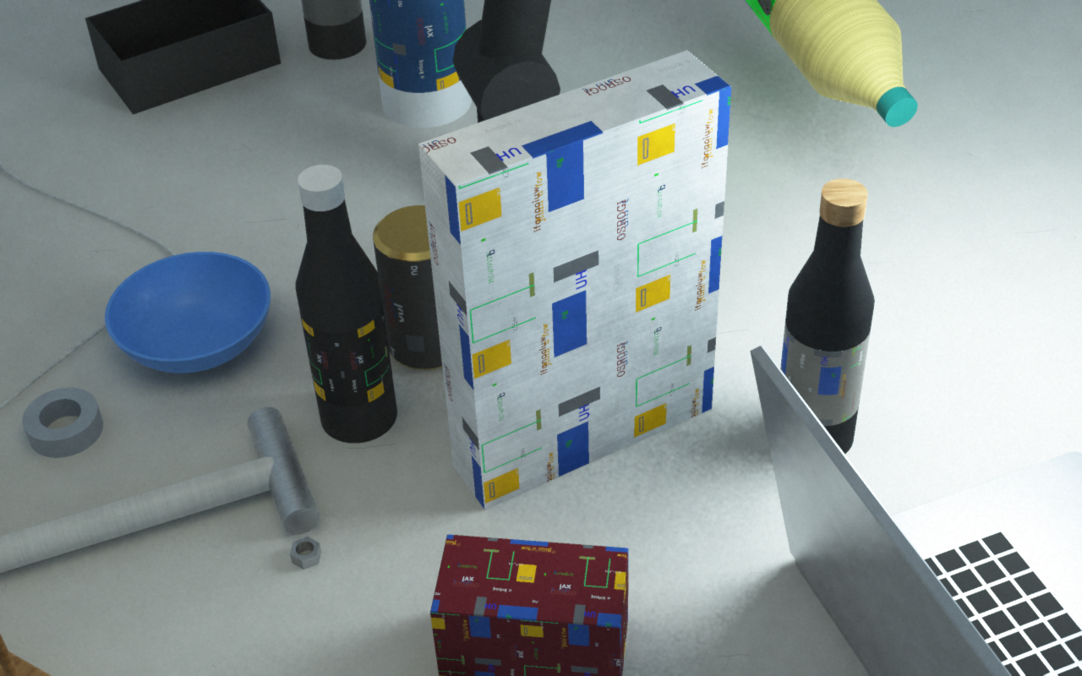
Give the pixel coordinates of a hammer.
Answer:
(182,500)

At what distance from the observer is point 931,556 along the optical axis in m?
1.062

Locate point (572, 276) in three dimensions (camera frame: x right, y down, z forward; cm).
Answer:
(2.1, -4.1, 101.9)

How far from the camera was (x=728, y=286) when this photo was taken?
4.246 feet

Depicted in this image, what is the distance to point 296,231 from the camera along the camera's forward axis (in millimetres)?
1367

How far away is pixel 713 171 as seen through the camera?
1.026 m

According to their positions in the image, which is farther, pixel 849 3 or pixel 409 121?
pixel 409 121

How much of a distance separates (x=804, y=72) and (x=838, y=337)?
360 millimetres

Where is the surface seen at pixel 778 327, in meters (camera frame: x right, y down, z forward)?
(0.195, -0.009, 1.255)

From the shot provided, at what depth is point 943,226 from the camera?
52.86 inches

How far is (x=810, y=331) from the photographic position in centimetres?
106.1

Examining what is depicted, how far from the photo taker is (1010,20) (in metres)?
1.582

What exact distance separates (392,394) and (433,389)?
50mm

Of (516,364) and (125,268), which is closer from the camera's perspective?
(516,364)

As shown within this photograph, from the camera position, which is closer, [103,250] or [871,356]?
[871,356]

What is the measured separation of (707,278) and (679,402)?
0.384ft

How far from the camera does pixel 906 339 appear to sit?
4.066 feet

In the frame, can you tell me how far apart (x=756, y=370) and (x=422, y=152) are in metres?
0.245
